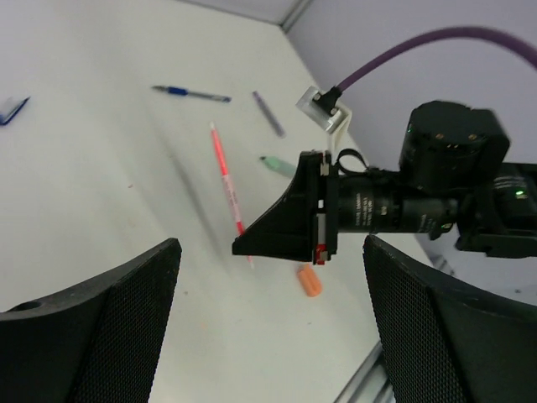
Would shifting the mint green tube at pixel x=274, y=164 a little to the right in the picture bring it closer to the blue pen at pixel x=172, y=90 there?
no
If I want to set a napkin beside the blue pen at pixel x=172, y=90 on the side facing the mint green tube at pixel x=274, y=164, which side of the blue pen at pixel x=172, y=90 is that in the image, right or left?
right
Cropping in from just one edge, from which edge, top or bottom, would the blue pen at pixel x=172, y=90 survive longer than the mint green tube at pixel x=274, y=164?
bottom
